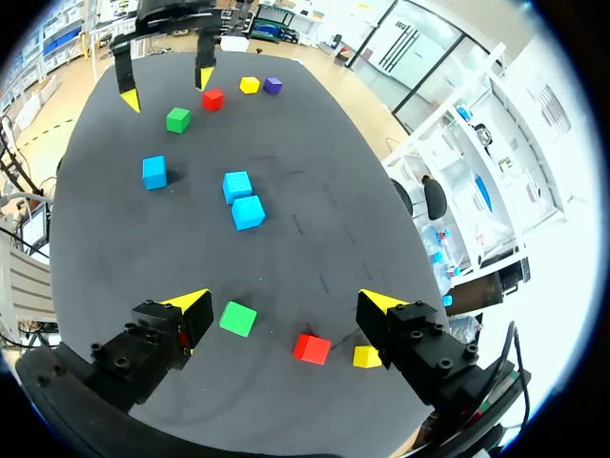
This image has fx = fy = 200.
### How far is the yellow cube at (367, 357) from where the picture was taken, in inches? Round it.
8 inches from the camera.

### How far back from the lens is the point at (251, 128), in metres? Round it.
The camera is 0.33 metres from the point at (251, 128).

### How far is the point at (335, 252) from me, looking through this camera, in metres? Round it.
I'd say 0.29 metres.

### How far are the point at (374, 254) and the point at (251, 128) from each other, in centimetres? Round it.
About 31 centimetres.

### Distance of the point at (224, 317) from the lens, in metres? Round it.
Roughly 0.17 metres from the viewpoint.

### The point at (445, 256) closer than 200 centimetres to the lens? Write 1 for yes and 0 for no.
1

